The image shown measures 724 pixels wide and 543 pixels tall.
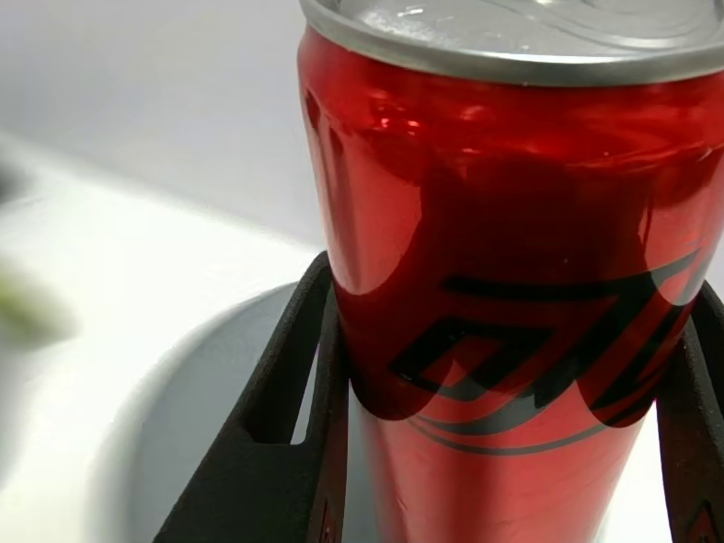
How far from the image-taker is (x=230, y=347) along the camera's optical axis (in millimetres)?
379

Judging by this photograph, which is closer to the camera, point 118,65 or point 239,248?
point 118,65

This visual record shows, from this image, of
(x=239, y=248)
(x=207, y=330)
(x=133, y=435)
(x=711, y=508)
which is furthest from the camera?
(x=239, y=248)

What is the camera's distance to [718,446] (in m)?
0.08

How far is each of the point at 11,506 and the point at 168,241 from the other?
20.9 cm

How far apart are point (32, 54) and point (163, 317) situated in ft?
0.66

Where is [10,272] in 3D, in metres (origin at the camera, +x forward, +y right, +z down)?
(0.454, -0.243, 0.002)

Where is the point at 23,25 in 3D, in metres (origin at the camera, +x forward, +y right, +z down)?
(0.428, -0.219, -0.161)

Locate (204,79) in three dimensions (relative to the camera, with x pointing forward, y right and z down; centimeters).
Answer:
(37.3, -9.1, -11.3)

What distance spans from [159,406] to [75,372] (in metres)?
0.07

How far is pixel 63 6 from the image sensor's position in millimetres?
393

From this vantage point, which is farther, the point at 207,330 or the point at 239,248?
the point at 239,248

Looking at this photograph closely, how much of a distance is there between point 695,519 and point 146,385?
0.34 metres

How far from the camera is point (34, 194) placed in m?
0.52

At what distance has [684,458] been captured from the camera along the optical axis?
0.09 meters

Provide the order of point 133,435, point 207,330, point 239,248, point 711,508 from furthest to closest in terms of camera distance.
1. point 239,248
2. point 207,330
3. point 133,435
4. point 711,508

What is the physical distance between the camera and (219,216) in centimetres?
48.0

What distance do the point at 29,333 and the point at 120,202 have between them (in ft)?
0.46

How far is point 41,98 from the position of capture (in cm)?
47.7

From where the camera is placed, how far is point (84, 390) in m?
0.38

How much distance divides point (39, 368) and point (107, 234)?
12.9 cm

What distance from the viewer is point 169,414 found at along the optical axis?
1.143 feet
